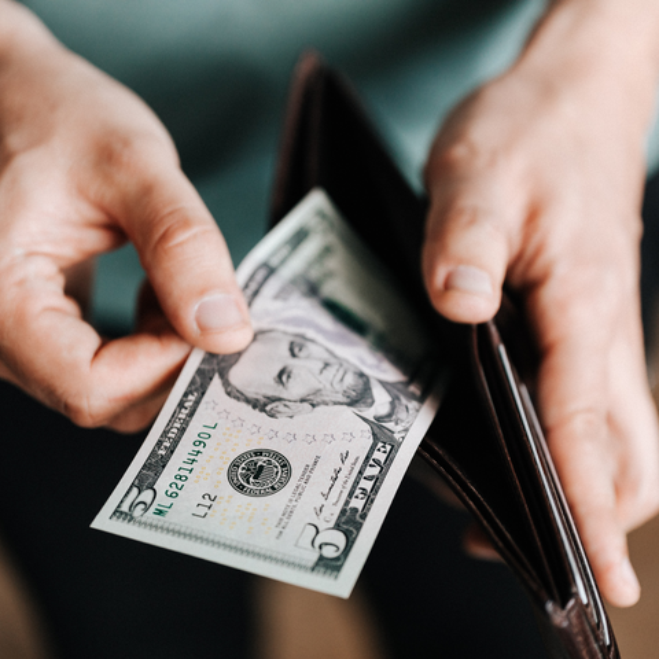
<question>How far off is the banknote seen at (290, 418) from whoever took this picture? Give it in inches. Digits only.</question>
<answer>9.6</answer>
